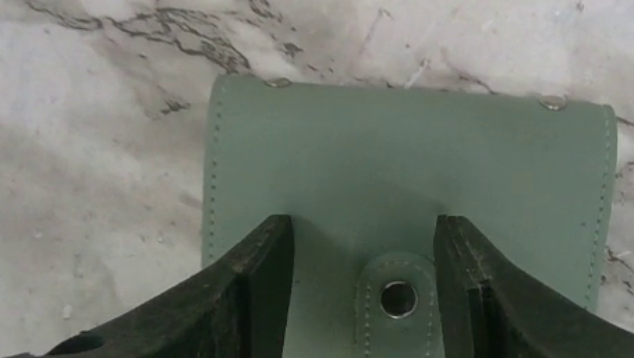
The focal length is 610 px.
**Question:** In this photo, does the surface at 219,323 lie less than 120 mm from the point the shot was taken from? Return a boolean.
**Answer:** true

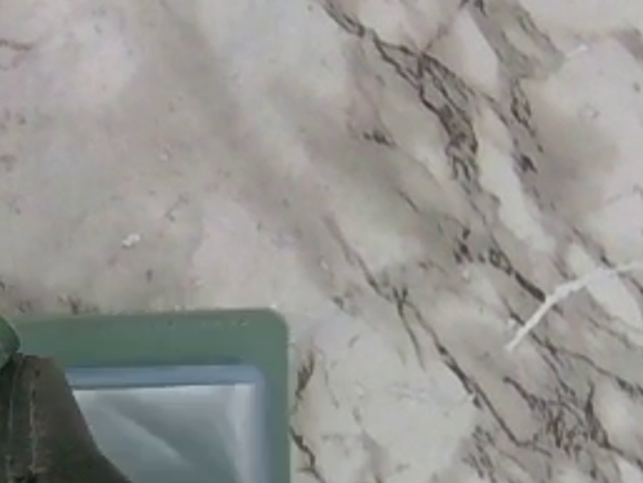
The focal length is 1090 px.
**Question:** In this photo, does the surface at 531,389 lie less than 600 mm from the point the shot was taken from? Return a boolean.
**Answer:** true

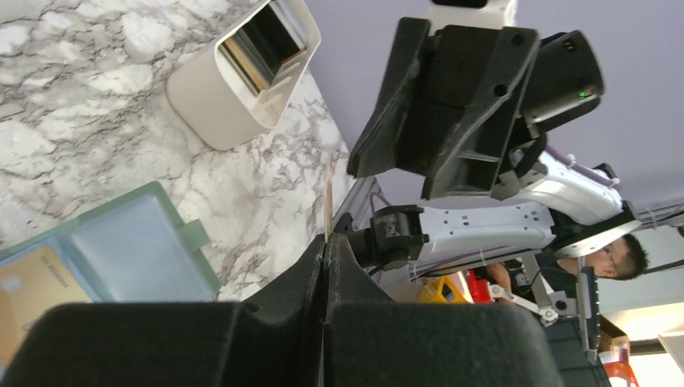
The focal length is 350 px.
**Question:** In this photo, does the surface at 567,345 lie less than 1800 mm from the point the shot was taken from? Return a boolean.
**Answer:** false

